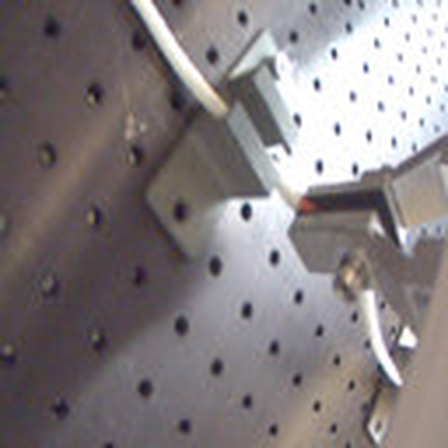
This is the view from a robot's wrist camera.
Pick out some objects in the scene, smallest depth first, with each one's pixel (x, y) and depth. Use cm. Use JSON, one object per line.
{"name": "white cable", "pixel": [180, 64], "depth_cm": 13.6}
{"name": "gray metal bracket", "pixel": [215, 162], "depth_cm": 14.5}

